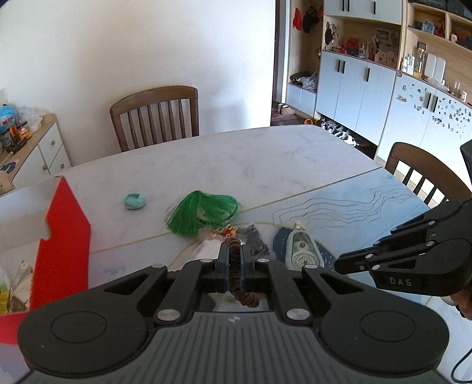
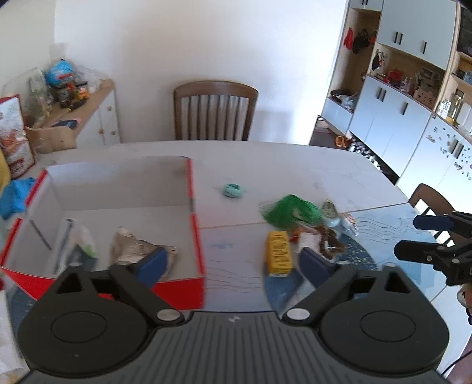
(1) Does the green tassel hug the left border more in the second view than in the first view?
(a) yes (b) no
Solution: (b)
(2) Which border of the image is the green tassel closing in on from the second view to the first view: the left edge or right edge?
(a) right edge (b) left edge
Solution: (b)
